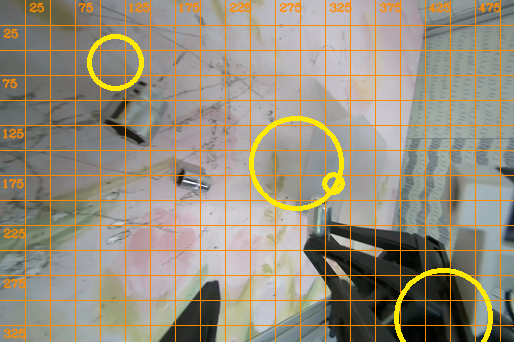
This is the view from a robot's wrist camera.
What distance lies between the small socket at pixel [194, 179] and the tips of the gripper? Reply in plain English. 4.7 inches, roughly.
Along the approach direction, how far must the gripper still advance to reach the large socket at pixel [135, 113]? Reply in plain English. Something like 2.9 inches.
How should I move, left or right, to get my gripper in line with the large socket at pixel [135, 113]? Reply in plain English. Looks like left.
